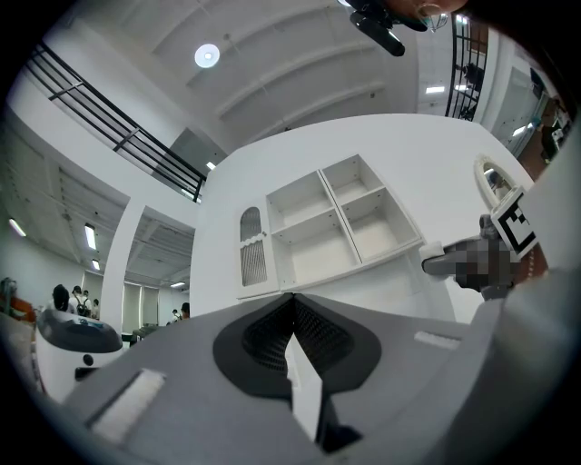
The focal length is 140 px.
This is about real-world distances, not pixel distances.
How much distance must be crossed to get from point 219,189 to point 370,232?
6.325 ft

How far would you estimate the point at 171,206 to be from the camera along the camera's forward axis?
56.11 inches

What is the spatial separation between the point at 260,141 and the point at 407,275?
2.314m

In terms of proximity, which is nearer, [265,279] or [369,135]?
[265,279]

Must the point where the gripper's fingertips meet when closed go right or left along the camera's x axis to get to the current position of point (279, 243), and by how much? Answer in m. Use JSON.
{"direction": "left", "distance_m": 0.093}

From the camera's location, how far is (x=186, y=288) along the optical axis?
4156 millimetres

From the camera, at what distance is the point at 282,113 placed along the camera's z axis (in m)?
3.466

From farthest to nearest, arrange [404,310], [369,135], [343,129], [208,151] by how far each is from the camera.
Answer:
[208,151] > [343,129] > [369,135] > [404,310]

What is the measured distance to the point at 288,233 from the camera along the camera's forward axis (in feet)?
2.643

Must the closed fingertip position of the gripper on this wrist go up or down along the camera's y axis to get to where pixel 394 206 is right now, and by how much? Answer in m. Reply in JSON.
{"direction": "up", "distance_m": 0.168}

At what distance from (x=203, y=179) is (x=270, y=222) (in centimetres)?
234.5

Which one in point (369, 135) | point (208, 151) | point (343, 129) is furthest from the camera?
point (208, 151)

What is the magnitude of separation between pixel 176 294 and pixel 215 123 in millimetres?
6092

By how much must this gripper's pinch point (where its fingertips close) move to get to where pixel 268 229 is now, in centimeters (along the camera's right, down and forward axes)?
(-15.1, -5.9, 66.5)

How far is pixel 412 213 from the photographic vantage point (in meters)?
0.678

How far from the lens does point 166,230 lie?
5.823ft

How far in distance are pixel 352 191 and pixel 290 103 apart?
4231 mm

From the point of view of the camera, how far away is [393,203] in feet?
1.877

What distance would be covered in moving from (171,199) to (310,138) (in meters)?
1.912

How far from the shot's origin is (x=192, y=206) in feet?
5.747

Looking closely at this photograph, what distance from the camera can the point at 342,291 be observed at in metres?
0.721

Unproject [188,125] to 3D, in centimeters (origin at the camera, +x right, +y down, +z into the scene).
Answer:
(-239.7, -239.2, 221.3)

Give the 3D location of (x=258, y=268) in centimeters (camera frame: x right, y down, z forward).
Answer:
(-18.8, 20.5, 70.8)

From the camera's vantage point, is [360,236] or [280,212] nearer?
[360,236]

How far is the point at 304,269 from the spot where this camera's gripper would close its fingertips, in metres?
0.779

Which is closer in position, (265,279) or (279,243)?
(265,279)

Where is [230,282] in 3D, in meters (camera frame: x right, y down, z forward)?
(-0.536, 0.449, 1.063)
